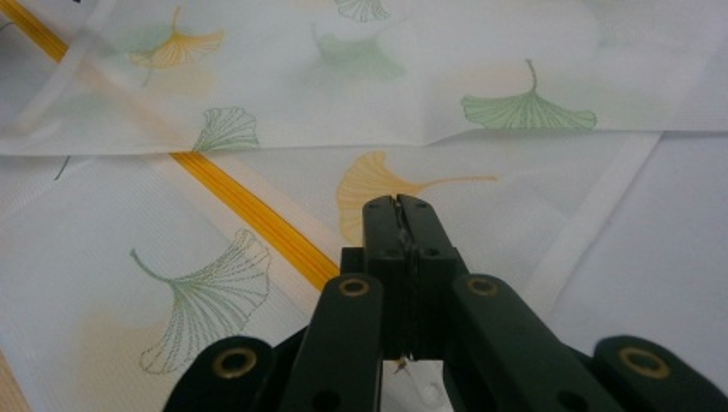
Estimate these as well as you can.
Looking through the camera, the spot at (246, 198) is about 6.1 in away.
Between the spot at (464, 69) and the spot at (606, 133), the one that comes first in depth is the spot at (606, 133).
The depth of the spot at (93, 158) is 6.9 in.
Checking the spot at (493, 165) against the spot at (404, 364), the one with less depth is the spot at (404, 364).
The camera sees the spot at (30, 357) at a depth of 5.1 in.
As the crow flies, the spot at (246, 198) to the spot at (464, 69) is 4.9 in.
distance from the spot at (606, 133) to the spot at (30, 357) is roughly 9.4 in
